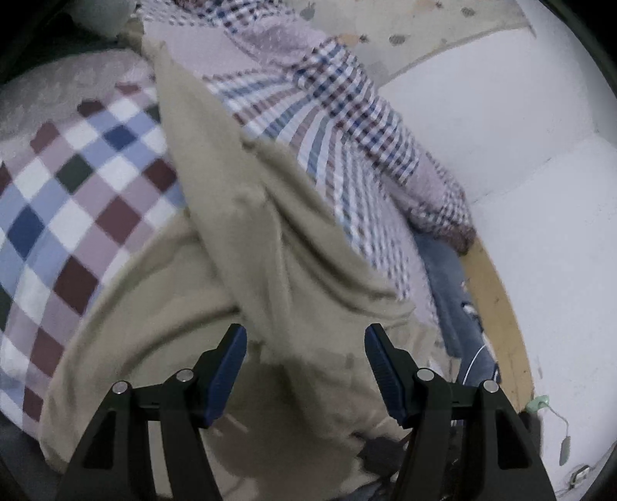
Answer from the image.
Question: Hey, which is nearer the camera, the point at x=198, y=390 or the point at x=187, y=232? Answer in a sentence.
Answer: The point at x=198, y=390 is closest.

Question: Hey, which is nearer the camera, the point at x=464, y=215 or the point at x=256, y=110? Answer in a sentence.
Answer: The point at x=256, y=110 is closest.

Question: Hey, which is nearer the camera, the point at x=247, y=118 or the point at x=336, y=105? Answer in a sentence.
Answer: The point at x=247, y=118 is closest.

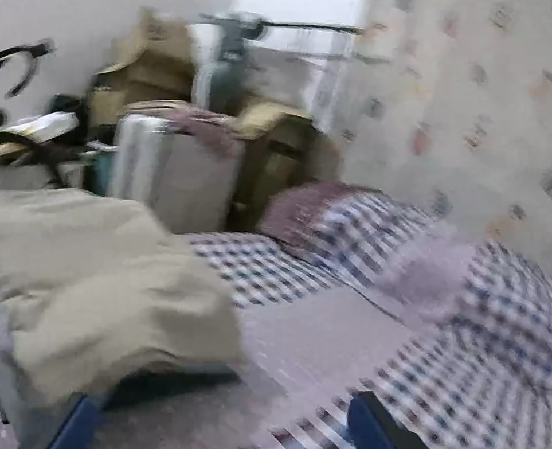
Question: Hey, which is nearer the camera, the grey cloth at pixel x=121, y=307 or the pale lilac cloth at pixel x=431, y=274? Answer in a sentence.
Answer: The grey cloth is closest.

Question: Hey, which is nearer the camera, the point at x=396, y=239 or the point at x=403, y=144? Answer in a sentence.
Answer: The point at x=396, y=239 is closest.

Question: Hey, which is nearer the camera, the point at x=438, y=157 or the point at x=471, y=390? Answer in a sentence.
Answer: The point at x=471, y=390 is closest.

